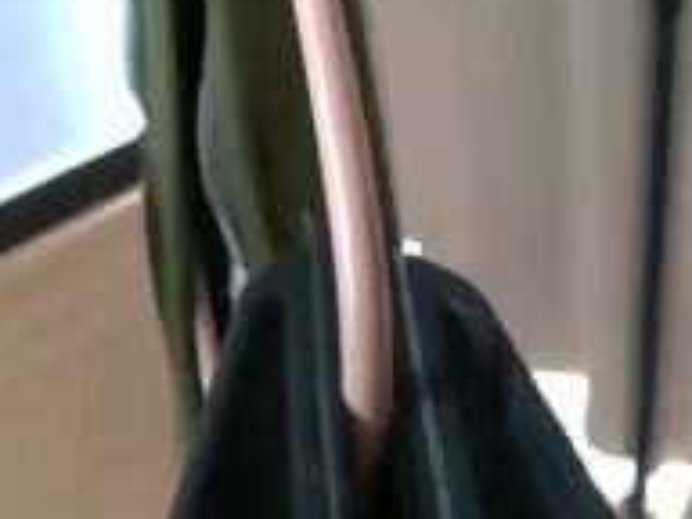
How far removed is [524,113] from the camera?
1033 millimetres

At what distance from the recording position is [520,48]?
986mm

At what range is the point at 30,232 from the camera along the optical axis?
1.85 metres

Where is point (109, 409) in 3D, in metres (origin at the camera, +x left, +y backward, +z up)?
(0.308, -1.503, -0.196)

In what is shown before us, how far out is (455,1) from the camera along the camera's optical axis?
3.298 ft

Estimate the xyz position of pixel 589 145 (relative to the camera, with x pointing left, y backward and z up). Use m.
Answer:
(-0.199, -0.984, 0.092)

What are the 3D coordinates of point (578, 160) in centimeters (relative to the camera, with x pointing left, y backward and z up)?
(-19.5, -100.7, 8.2)

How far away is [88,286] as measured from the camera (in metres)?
1.70

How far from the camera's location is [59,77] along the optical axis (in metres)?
1.81

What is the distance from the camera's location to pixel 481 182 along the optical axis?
3.721 feet

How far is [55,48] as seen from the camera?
178.0 centimetres

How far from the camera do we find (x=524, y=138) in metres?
1.05
